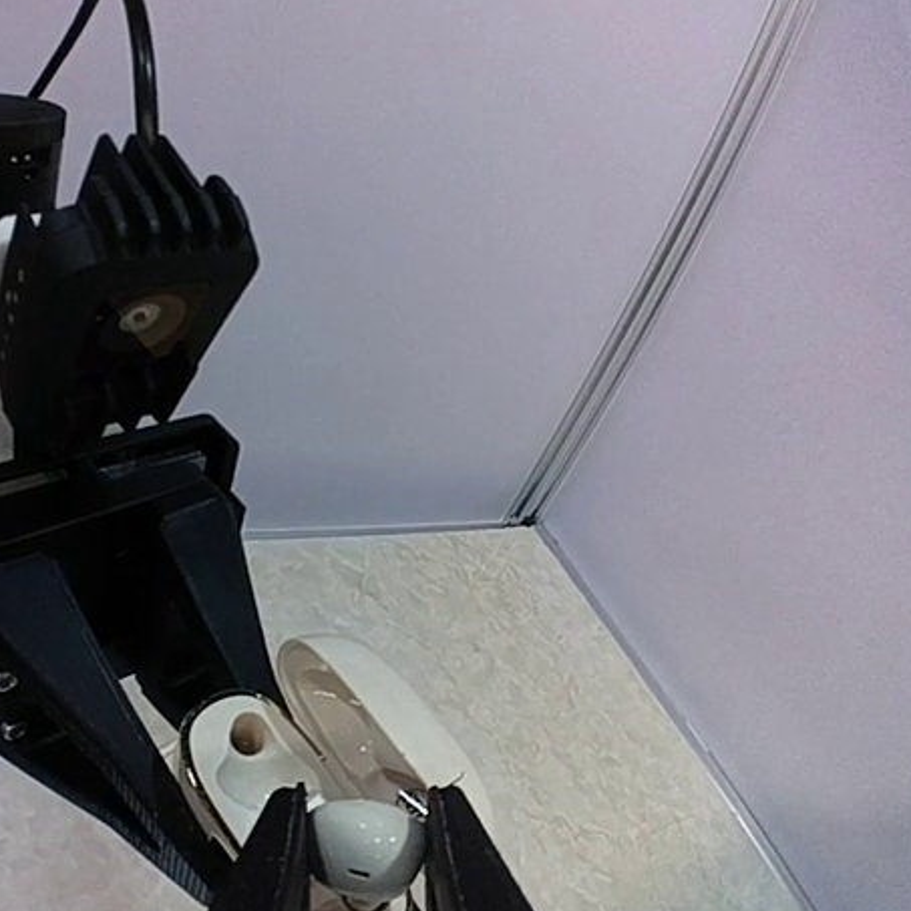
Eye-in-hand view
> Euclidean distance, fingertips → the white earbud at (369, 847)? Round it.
Around 1 cm.
